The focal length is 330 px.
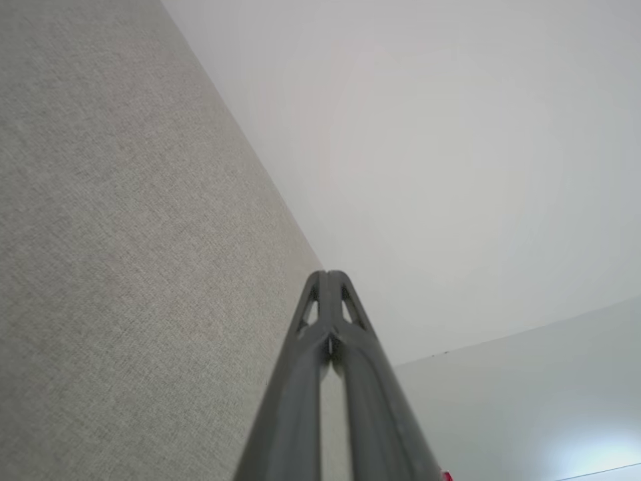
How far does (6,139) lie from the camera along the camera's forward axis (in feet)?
0.524

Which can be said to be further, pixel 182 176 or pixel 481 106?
pixel 481 106

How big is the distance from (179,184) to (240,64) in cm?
36.7

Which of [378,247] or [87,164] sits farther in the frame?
[378,247]

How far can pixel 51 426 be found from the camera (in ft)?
0.465

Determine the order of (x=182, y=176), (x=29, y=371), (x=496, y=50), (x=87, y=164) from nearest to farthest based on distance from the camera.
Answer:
1. (x=29, y=371)
2. (x=87, y=164)
3. (x=182, y=176)
4. (x=496, y=50)

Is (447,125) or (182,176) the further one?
(447,125)

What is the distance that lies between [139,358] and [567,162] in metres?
0.669

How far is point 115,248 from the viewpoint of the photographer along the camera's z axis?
194 millimetres

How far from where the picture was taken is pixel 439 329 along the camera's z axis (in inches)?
32.25

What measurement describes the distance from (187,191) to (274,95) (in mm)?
357

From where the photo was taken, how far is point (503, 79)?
1.586 feet

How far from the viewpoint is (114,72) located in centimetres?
24.6

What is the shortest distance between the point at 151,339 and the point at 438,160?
0.538 metres

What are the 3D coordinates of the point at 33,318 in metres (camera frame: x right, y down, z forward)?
(-0.130, 0.035, 0.147)

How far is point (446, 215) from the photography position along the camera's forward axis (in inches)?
25.25

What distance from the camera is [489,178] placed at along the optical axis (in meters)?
0.583

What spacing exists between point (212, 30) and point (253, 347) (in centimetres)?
50.1

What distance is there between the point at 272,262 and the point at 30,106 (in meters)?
0.227

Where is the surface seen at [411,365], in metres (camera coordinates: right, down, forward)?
(0.252, 0.345, 0.910)

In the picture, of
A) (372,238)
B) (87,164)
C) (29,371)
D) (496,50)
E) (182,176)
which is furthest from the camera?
(372,238)

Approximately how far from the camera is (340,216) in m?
0.673

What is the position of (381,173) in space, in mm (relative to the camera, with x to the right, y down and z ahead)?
(115, -127, 611)
